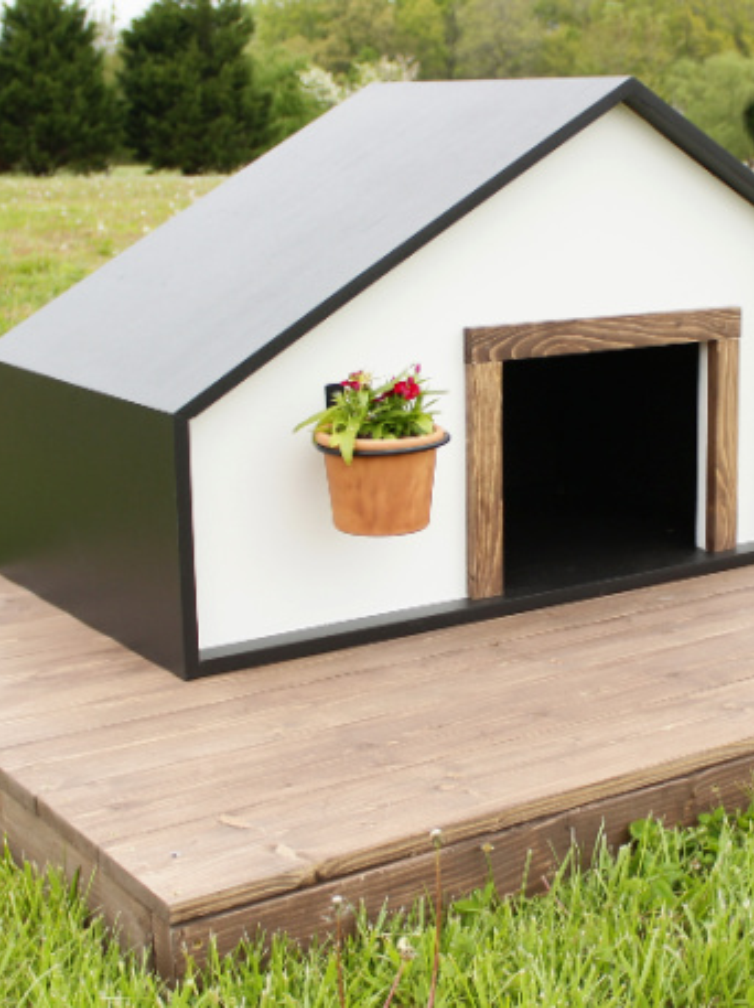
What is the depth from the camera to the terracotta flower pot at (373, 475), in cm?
352.1
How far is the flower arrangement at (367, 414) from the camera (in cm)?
354.1
